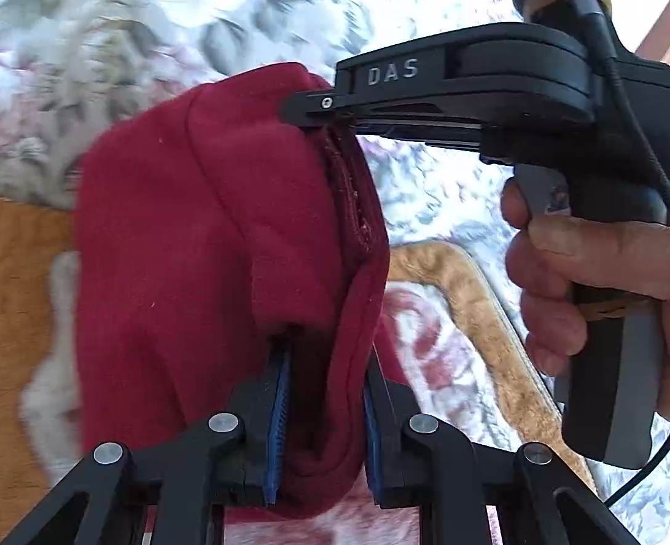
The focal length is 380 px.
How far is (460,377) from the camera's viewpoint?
0.323 m

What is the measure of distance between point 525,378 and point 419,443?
34.2cm

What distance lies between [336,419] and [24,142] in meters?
0.282

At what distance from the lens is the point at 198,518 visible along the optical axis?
0.050 meters

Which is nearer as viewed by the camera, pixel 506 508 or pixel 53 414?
pixel 506 508

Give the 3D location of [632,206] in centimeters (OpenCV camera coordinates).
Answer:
(8.6, -1.8, 8.3)

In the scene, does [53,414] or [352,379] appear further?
[53,414]

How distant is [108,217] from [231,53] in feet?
0.644

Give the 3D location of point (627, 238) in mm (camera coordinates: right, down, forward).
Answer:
(81, -9, 81)

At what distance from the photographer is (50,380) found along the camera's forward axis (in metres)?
0.157

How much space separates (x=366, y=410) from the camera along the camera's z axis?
0.293 feet

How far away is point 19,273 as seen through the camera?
19.2cm

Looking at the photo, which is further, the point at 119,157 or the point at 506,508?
the point at 119,157

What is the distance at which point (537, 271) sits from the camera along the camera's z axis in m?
0.114

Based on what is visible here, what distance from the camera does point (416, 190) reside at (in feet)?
1.318

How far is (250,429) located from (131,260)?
0.295 ft

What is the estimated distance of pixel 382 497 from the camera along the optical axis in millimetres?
67
